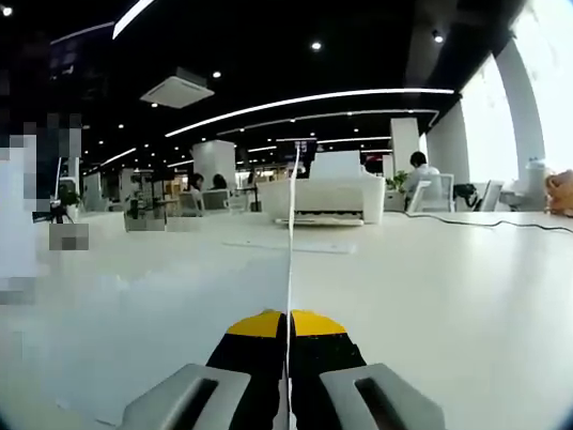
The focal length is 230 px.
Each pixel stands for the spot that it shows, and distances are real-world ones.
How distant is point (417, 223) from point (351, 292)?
526mm

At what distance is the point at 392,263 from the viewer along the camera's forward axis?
0.333 meters

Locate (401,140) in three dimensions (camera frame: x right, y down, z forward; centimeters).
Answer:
(284.0, -181.7, 482.1)

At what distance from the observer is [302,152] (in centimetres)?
323.3

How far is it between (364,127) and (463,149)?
2864mm

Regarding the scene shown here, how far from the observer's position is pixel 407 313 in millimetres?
188

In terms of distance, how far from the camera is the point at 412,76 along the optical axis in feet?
9.499

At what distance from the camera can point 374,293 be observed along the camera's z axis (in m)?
0.244

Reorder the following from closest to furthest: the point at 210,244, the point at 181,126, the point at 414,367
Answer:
the point at 414,367, the point at 210,244, the point at 181,126

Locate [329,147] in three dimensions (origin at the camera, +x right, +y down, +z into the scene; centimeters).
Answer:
(115.9, -181.0, 574.8)

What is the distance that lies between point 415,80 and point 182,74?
12.677ft

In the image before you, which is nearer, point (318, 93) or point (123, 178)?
point (318, 93)

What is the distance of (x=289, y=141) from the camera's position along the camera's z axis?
3220 mm

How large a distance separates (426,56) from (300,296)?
3.722 m

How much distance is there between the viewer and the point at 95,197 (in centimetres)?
265.1

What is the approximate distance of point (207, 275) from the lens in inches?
12.92

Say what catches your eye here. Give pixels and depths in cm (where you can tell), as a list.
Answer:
- white printer [329,198]: 72.8 cm
- cable [520,224]
- seated person [417,177]
- broad pale sheet [123,324]: 16.9 cm

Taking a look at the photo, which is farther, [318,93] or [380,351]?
[318,93]
